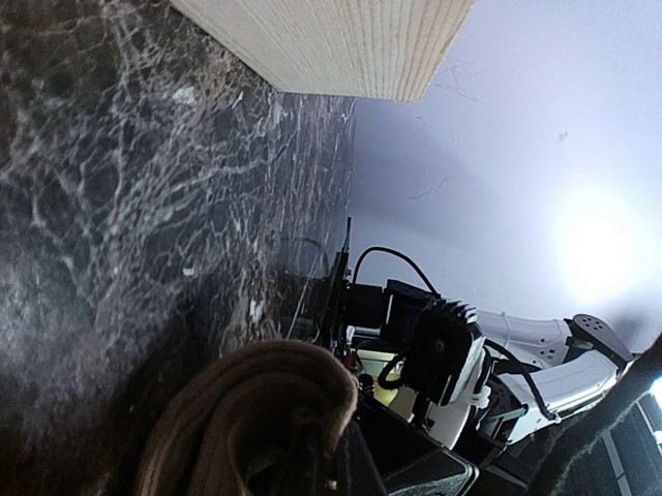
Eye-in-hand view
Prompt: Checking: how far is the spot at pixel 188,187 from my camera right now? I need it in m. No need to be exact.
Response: 0.08

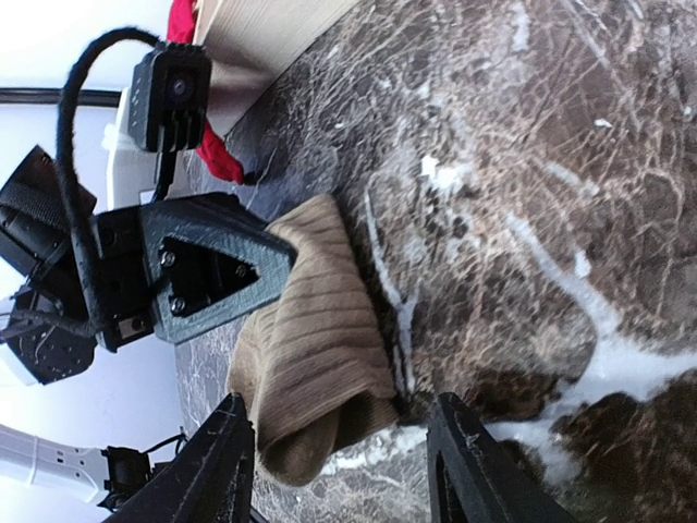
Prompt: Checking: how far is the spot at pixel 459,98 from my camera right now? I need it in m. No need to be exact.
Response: 0.09

